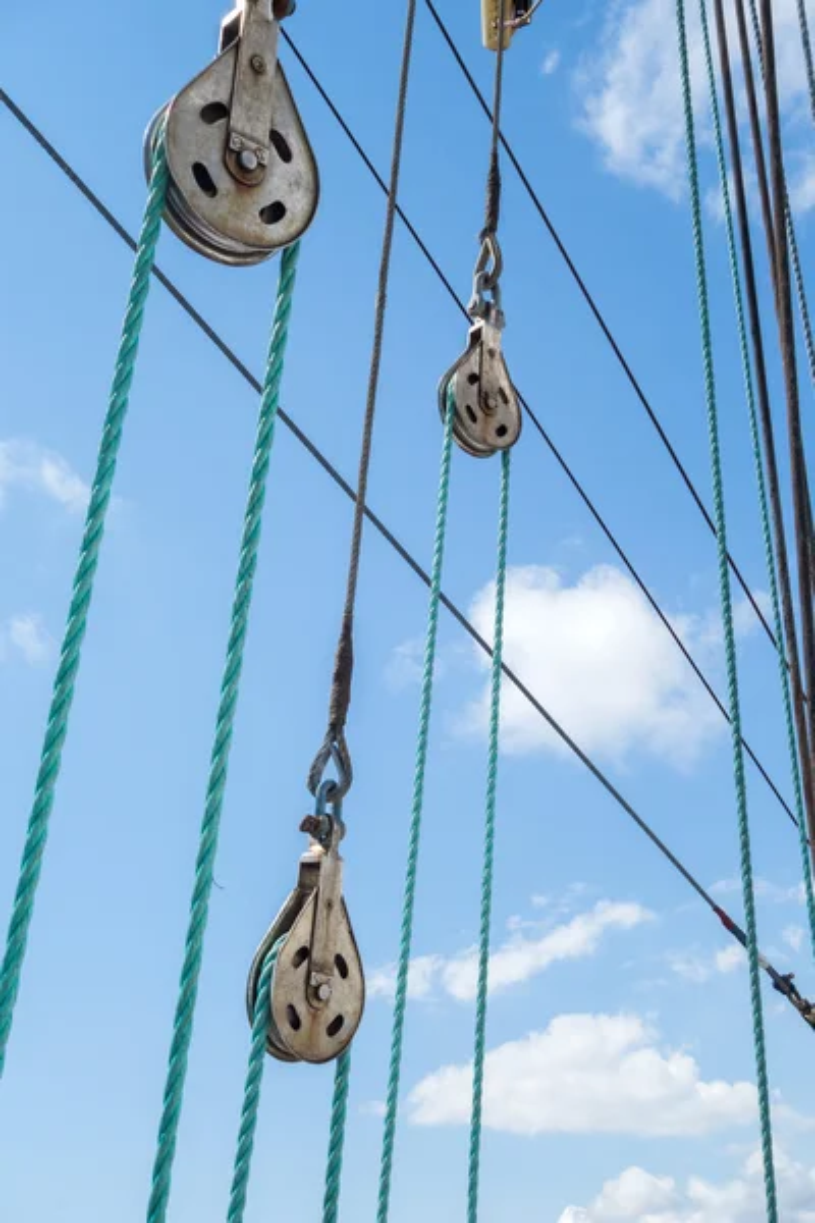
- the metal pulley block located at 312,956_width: 0.3 feet
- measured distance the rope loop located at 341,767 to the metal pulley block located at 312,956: 0.7 feet
